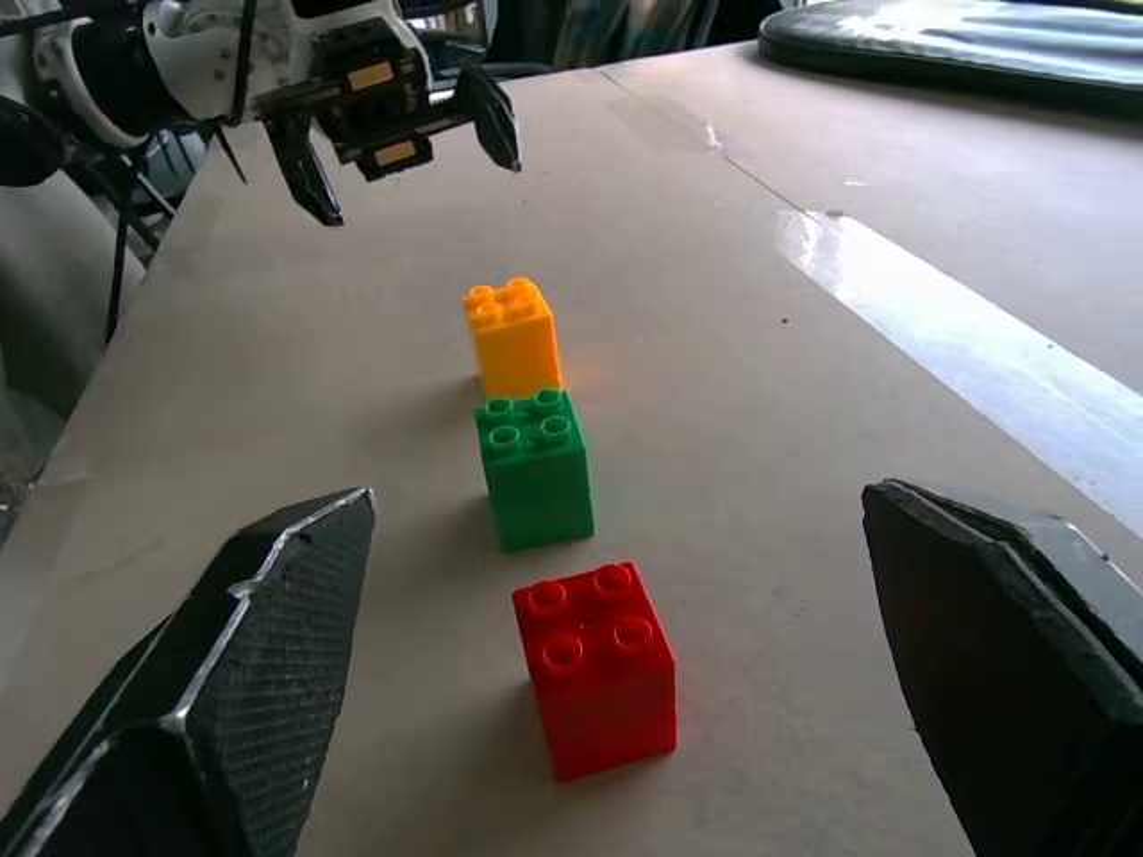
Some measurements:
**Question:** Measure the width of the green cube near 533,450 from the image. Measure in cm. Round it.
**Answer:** approx. 3 cm

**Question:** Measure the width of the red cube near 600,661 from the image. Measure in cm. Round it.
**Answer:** approx. 3 cm

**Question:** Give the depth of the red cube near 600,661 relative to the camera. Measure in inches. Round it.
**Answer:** approx. 6 in

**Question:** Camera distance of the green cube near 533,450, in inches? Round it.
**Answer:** approx. 8 in

